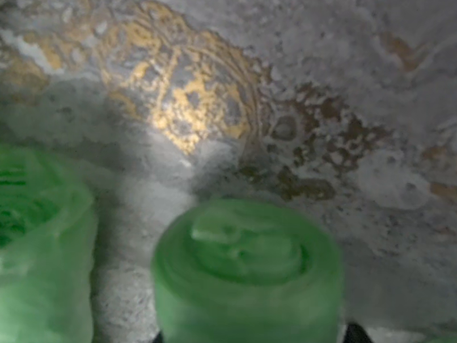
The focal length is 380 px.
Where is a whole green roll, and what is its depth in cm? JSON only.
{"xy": [234, 314], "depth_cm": 6.7}
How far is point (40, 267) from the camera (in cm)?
7.3
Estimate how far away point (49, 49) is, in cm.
8.2
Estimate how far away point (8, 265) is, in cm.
6.9
